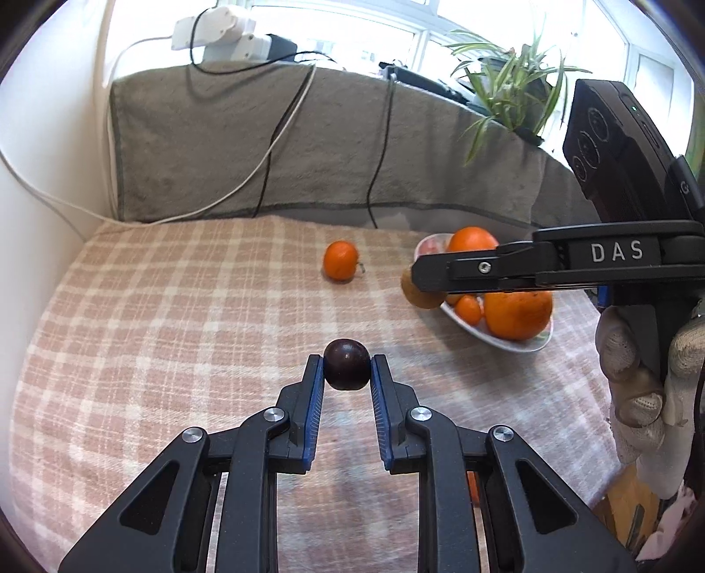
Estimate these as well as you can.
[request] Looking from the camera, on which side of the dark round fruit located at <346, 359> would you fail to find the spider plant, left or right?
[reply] Left.
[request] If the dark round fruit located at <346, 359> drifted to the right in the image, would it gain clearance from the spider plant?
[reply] No.
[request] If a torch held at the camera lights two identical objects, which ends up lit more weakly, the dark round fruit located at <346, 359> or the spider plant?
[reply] The spider plant.
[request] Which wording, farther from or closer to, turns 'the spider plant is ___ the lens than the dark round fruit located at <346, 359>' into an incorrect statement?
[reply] Closer to.
